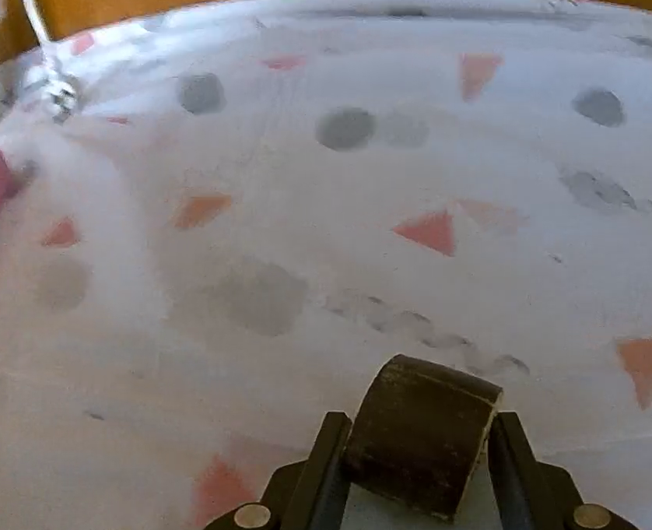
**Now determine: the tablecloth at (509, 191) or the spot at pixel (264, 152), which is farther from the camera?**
the spot at pixel (264, 152)

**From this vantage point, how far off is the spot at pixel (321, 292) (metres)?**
roughly 0.171 m

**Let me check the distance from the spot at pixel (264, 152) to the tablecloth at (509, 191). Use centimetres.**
roughly 12.1 cm

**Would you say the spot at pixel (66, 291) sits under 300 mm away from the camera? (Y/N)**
Y

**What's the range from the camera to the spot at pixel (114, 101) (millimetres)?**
roughly 295 mm

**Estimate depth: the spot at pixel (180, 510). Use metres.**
roughly 0.121 m

